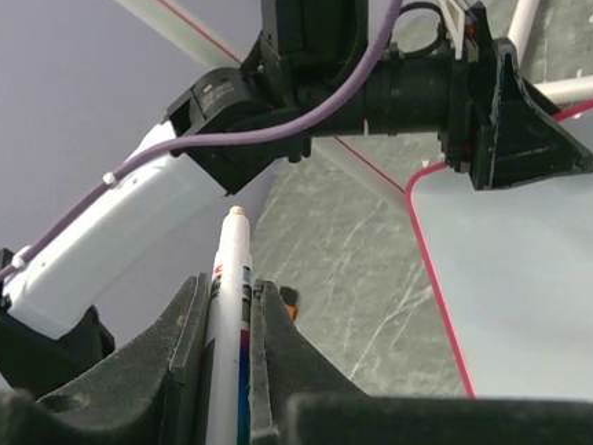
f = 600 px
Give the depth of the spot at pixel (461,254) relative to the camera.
21.0 in
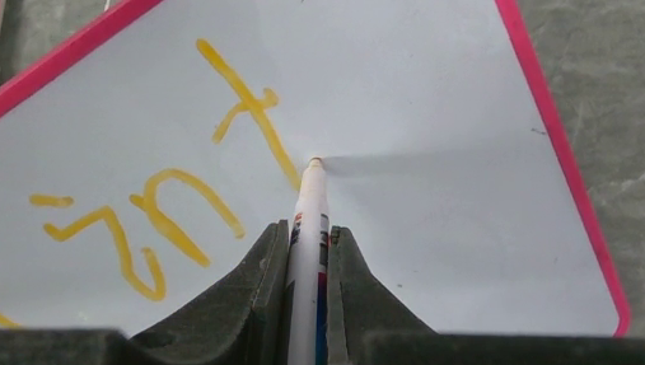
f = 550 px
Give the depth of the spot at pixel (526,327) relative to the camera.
9.3 in
